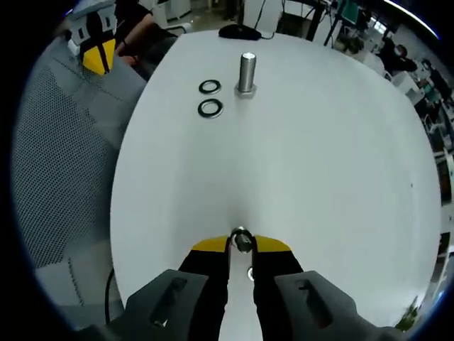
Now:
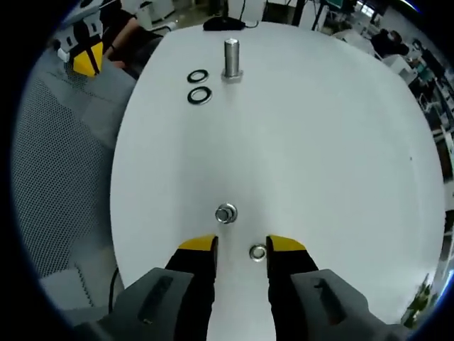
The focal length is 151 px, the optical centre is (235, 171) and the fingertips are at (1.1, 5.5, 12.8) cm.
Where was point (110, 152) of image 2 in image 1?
[115, 152]
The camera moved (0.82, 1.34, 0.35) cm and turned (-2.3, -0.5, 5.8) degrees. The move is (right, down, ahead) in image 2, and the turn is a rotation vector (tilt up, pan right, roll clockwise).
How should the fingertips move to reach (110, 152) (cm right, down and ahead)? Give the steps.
Same point in image 1: (115, 152)
Lens distortion: too large to triangulate
Estimated depth ≈ 18.8 cm
Right of the camera ≈ -21.2 cm
Down from the camera ≈ -3.2 cm
From the fingertips = (right, down, depth) − fingertips = (-21.2, -3.2, 18.8) − (1.1, 5.5, 12.8) = (-22.3, -8.7, 6.0) cm
Between the fingers? no
